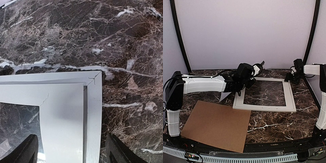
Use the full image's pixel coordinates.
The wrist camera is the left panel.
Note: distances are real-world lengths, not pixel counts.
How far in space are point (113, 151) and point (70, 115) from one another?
0.057m

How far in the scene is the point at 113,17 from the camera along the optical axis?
0.133 metres

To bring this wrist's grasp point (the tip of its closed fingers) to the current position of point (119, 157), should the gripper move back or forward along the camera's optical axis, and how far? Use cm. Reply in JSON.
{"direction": "back", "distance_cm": 2.7}

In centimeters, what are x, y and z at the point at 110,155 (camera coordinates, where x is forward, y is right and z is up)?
(8.5, 2.6, -6.3)

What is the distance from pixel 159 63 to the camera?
0.121 metres

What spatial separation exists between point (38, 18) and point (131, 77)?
0.156m

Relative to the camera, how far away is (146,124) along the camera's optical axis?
119 millimetres

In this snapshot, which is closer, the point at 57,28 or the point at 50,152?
the point at 50,152

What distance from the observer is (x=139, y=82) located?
0.124m

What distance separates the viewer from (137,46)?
0.127 m

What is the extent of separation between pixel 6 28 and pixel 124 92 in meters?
0.214

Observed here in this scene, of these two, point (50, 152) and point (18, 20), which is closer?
point (50, 152)

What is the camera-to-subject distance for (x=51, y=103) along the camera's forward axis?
0.122 meters

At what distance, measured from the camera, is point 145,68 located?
0.124 m

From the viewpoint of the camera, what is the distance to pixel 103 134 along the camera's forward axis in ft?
0.417

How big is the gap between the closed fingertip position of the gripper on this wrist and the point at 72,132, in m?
0.023

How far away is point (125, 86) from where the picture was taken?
4.99 inches

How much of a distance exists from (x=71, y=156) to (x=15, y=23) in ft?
0.706

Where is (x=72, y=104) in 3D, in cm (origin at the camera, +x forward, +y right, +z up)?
(11.8, -0.9, -2.4)

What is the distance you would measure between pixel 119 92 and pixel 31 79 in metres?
0.108

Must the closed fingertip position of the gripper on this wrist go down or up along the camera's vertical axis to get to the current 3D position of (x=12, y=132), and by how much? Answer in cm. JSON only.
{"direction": "down", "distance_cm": 2.8}

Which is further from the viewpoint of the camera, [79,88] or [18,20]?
[18,20]

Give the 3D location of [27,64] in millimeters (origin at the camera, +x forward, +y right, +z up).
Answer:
(149, -74, 24)

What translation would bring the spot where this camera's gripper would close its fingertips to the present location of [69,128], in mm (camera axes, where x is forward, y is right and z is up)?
(23, -4, 2)

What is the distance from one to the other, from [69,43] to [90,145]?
125mm
